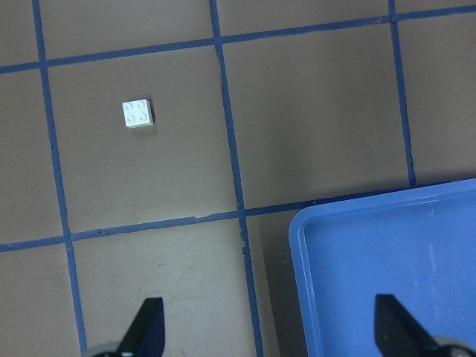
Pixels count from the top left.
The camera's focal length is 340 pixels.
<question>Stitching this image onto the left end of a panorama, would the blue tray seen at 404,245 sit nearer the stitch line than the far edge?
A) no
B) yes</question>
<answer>B)</answer>
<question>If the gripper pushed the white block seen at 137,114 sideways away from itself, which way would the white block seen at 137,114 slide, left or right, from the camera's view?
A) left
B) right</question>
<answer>A)</answer>
